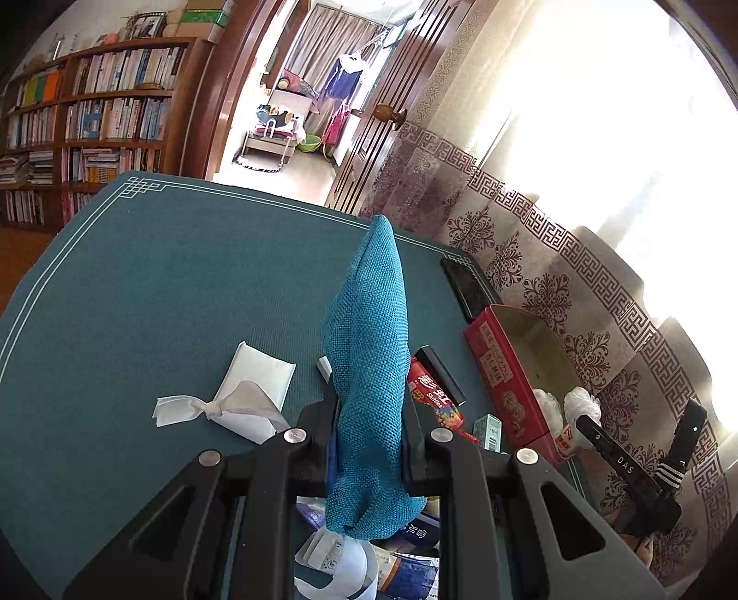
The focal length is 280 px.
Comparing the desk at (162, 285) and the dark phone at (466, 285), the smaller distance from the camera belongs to the desk.
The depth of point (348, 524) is 0.074 m.
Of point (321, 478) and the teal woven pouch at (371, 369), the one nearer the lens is point (321, 478).
